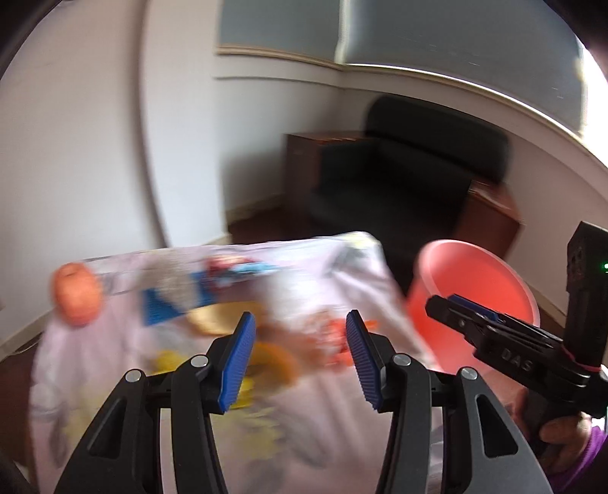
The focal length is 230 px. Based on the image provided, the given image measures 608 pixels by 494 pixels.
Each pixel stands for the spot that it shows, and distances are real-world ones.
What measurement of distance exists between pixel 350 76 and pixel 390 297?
61.07 inches

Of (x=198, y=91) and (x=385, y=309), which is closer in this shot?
(x=385, y=309)

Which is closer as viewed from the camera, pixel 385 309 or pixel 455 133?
pixel 385 309

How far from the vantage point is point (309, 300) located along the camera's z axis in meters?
0.237

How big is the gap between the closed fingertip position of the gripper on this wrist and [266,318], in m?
0.104

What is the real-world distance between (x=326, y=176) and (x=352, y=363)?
2.655 ft

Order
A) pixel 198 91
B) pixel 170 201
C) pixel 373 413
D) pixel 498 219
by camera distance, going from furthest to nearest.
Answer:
pixel 170 201, pixel 198 91, pixel 498 219, pixel 373 413

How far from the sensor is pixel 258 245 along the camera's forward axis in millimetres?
333

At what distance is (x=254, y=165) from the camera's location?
124.3 centimetres

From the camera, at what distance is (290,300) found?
22.5 cm

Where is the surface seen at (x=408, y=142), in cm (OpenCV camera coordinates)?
(52.6, -57.4, 98.1)

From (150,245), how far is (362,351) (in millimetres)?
1093

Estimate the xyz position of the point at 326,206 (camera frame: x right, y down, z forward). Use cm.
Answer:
(8.6, -19.0, 84.1)

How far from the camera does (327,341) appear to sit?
0.661 ft

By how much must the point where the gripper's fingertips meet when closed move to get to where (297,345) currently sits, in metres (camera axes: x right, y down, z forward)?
(-0.005, 0.057, 0.104)

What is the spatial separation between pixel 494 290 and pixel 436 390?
1.287ft

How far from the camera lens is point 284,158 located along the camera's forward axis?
3.034ft

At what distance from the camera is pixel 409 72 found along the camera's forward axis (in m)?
0.900

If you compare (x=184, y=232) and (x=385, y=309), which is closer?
(x=385, y=309)

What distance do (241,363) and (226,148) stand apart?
1.207 metres

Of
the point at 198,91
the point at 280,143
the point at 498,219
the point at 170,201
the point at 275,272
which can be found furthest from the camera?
the point at 280,143

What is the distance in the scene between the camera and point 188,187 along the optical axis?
0.815 meters

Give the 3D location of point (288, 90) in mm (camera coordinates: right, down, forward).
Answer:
(-82, -948, 1081)

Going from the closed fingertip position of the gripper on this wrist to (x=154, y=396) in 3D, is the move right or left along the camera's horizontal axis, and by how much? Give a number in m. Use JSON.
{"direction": "left", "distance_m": 0.050}

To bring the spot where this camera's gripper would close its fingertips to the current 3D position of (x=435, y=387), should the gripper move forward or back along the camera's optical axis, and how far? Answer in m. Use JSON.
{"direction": "back", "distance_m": 0.067}

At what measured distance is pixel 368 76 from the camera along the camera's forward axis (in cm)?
110.0

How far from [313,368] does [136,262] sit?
290 mm
